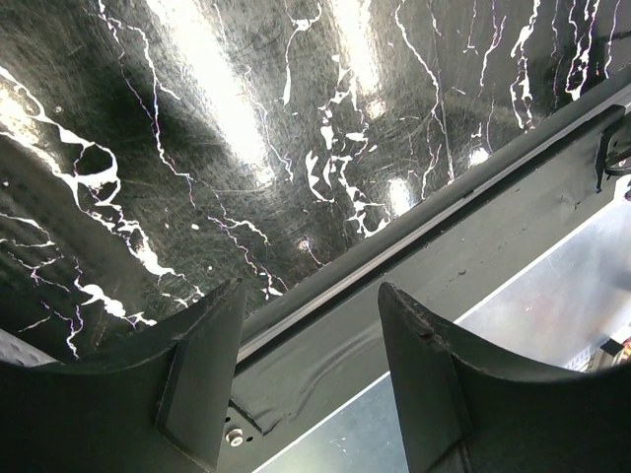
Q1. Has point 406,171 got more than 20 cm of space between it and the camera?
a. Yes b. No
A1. a

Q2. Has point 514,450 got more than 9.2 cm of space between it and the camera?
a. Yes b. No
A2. b

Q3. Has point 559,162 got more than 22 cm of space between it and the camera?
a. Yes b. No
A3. a

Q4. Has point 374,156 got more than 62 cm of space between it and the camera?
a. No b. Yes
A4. a

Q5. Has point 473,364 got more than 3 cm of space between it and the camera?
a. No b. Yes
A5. b

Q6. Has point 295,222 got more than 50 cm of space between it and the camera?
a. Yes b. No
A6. b

